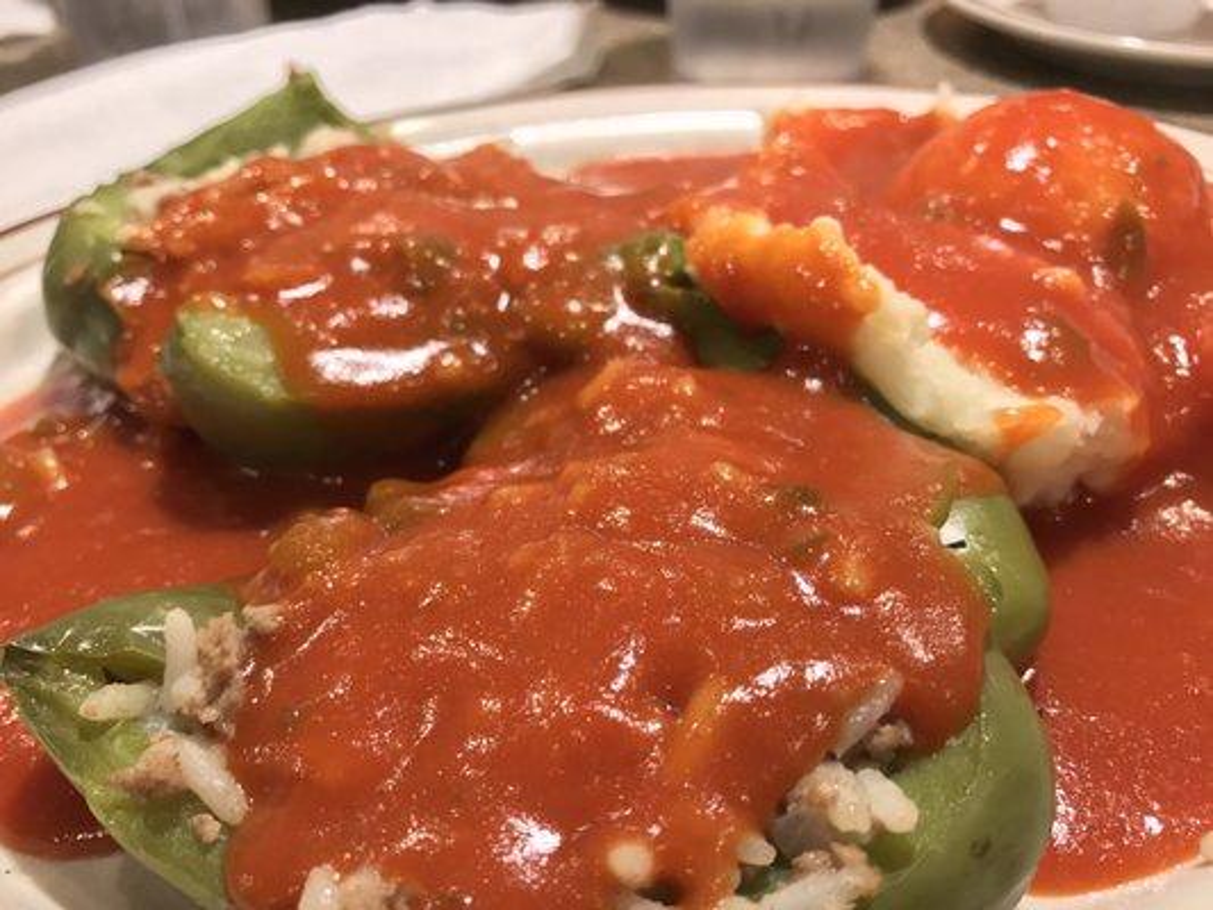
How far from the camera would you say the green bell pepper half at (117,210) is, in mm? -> 364 mm.
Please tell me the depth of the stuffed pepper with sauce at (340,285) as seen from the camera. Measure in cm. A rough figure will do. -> 34 cm.
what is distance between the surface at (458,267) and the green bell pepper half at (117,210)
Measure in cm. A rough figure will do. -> 6 cm.
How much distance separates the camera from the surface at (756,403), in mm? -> 307 mm.
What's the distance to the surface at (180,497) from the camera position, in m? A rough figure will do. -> 0.34 m.
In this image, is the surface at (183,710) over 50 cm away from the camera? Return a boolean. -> False
